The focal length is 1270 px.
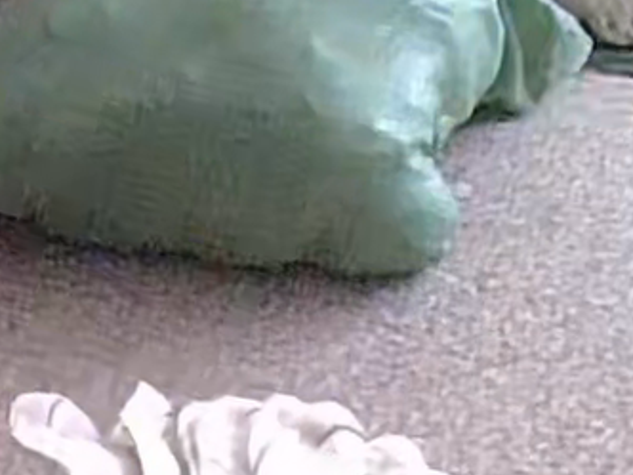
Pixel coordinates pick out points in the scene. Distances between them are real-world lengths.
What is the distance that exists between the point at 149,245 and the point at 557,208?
522 millimetres

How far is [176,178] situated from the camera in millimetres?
1501

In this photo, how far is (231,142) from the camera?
1.483m

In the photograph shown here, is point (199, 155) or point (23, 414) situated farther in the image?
point (199, 155)

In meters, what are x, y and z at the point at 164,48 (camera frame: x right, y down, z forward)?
(-0.173, -0.215, 1.446)

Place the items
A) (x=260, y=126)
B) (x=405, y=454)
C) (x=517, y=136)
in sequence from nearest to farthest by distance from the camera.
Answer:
(x=405, y=454) < (x=260, y=126) < (x=517, y=136)

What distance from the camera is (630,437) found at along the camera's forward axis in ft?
4.264

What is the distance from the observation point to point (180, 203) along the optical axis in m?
1.507

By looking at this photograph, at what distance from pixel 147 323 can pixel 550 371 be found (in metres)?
0.464

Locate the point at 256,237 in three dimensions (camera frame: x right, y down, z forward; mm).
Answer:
(-72, 0, 1512)

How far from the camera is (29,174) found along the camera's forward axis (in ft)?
4.899

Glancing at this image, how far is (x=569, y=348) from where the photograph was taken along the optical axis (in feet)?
4.634

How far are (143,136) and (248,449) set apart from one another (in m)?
0.615

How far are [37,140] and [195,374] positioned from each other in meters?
0.333

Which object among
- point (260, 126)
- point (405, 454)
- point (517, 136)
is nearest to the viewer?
point (405, 454)

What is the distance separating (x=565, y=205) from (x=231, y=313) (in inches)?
18.32

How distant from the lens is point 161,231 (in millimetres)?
1517

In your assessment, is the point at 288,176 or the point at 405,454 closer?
the point at 405,454

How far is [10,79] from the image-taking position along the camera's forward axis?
146.0cm

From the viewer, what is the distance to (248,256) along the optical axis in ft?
4.991

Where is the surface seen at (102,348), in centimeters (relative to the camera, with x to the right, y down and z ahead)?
(-25.1, 12.9, 148.0)

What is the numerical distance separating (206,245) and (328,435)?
1.887 feet

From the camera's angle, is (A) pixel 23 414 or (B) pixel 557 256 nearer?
(A) pixel 23 414
